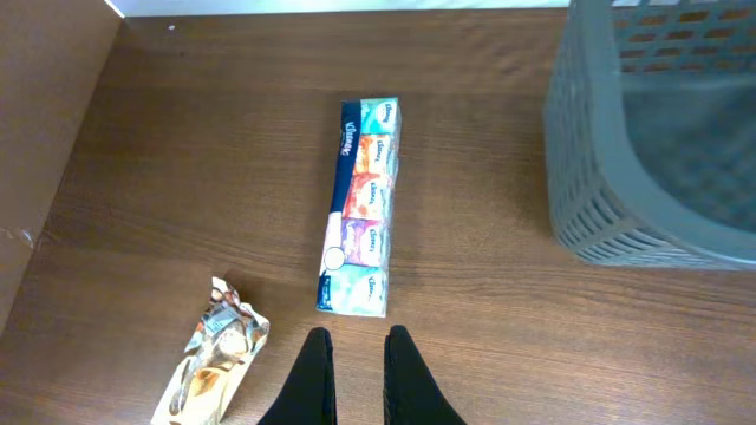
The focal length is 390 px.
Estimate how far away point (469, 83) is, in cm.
54.2
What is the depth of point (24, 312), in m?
0.55
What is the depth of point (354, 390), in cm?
44.7
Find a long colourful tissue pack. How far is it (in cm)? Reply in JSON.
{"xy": [352, 282], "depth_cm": 42.3}
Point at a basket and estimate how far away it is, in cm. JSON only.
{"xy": [650, 113], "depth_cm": 45.5}
